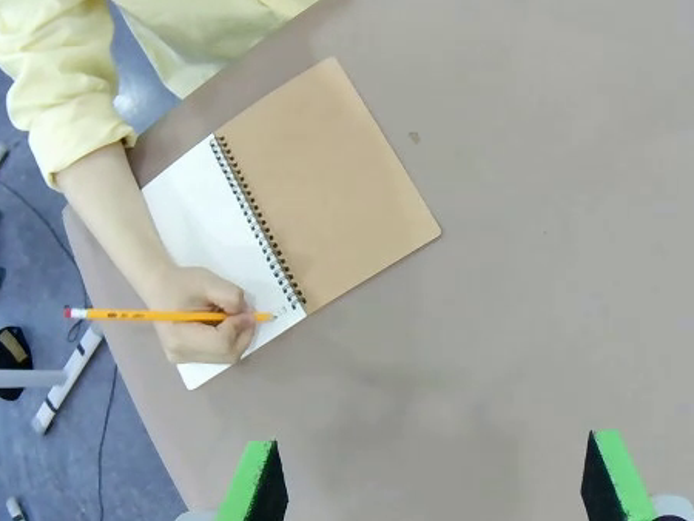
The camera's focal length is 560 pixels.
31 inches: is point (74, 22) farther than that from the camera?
nope
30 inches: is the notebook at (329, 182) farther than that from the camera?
nope
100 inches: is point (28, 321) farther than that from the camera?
nope
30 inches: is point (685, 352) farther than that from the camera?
nope
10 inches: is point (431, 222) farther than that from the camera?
yep
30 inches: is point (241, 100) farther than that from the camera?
nope
